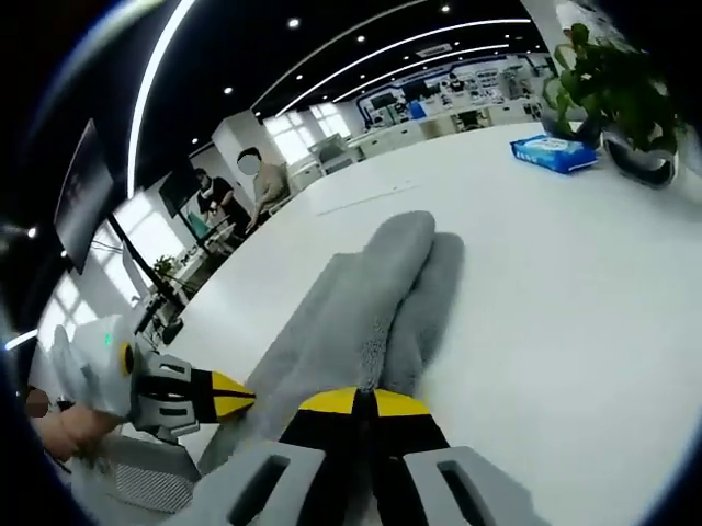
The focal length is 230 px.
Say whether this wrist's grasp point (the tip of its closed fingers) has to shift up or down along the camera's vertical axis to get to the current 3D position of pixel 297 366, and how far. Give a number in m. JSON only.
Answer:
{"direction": "down", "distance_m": 0.022}

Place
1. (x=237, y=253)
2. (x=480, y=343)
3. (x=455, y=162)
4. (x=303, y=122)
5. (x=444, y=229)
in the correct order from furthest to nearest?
(x=303, y=122) > (x=237, y=253) > (x=455, y=162) > (x=444, y=229) > (x=480, y=343)

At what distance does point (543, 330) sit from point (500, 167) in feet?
1.238

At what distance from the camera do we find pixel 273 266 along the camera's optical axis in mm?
463

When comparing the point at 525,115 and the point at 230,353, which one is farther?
the point at 525,115

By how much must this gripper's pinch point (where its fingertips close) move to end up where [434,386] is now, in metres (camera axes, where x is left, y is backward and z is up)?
(-0.040, -0.013, -0.019)

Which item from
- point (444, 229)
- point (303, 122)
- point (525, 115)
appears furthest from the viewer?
point (303, 122)

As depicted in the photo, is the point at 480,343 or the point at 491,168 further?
the point at 491,168

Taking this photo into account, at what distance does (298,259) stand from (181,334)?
39.7cm

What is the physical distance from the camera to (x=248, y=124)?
285.0 centimetres

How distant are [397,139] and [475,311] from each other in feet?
8.409

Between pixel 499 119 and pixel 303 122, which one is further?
pixel 303 122

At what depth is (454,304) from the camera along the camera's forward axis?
0.614 feet

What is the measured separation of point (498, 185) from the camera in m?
0.307

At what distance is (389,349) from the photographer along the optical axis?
0.161m

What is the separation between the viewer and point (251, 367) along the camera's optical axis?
0.795ft

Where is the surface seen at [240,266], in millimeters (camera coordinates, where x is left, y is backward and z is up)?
(347, -606, 33)

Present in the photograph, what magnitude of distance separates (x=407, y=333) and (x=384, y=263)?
0.249 ft

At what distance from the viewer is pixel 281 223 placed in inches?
30.61

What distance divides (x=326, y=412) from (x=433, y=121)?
130.69 inches

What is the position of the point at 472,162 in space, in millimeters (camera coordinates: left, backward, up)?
(-254, -436, 264)

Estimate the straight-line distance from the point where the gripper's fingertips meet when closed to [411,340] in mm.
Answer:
45

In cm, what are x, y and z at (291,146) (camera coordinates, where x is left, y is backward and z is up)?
(155.2, -440.5, 295.5)

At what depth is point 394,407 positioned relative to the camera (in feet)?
0.278

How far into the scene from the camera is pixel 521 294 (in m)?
0.158

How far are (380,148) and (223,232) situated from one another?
187.3cm

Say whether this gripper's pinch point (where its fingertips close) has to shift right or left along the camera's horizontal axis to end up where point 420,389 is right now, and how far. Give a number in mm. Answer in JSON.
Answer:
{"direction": "right", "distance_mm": 31}
